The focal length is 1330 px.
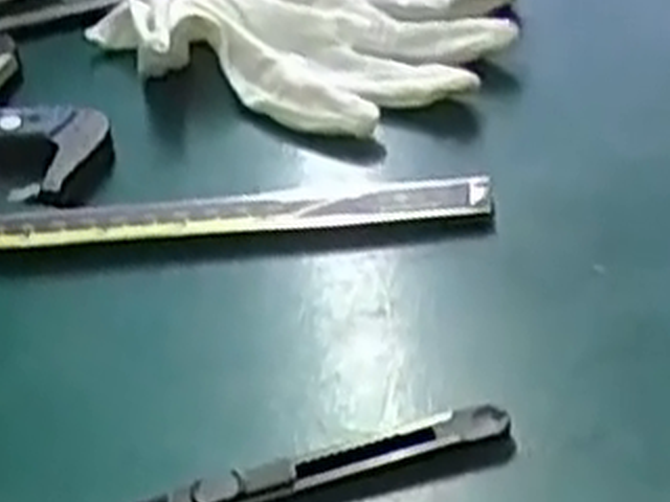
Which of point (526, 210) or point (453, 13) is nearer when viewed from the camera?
point (526, 210)

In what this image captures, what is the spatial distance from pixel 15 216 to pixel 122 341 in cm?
6.7

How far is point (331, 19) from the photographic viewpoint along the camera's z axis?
467 mm

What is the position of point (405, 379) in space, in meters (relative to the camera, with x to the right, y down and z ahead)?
(0.019, 0.035, 0.360)

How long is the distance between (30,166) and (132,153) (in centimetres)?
4.0

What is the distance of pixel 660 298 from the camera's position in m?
0.380

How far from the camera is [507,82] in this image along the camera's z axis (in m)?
0.456

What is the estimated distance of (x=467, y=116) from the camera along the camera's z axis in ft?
1.447

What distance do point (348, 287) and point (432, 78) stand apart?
0.301 feet

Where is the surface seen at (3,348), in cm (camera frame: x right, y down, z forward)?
(-9.6, 2.8, 38.7)

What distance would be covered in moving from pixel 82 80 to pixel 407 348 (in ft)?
0.641

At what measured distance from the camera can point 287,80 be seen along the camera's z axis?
445 millimetres

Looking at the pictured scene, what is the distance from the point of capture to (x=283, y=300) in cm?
38.9

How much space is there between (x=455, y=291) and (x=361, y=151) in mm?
77

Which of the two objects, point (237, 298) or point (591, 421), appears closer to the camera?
point (591, 421)

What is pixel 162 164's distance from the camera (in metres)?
0.463

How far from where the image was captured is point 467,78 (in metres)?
0.438

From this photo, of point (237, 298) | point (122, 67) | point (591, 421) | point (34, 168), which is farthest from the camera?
point (122, 67)

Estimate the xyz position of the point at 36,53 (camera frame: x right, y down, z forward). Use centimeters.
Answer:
(-11.2, -7.4, 50.1)

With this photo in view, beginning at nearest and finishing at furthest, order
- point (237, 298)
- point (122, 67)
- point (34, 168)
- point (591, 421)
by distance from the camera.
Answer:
point (591, 421) → point (237, 298) → point (34, 168) → point (122, 67)

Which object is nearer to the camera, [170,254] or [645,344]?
[645,344]

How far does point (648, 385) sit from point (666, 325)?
0.099ft

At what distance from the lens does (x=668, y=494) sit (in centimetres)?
31.3
